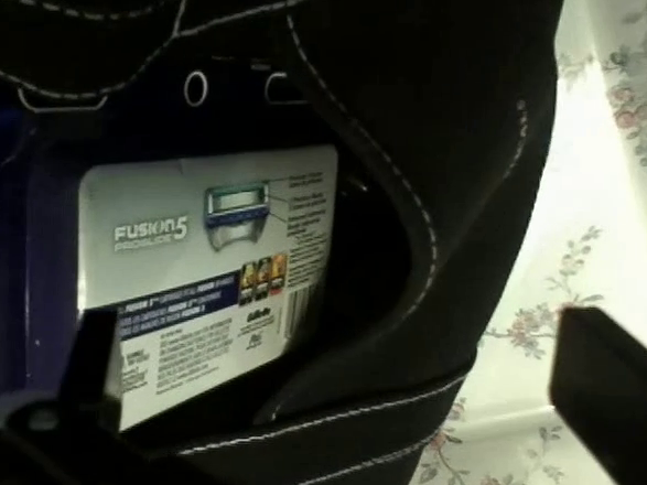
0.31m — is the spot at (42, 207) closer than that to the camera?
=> yep
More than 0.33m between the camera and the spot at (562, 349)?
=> nope
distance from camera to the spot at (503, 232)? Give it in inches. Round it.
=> 15in
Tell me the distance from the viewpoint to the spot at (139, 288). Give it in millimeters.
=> 240mm
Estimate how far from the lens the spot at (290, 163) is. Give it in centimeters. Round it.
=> 31cm
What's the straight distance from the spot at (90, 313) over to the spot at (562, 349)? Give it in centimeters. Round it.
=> 9cm
